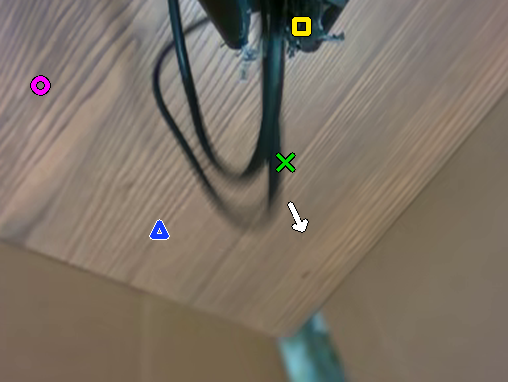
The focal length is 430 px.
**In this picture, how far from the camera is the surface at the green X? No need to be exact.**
Around 19 in.

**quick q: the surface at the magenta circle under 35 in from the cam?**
Yes.

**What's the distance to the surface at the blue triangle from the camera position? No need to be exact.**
Around 19 in.

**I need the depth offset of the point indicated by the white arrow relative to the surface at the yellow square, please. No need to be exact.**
Around 18 in.

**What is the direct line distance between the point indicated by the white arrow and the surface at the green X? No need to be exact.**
Around 4 in.

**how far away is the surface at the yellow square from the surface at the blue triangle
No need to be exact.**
Around 17 in.

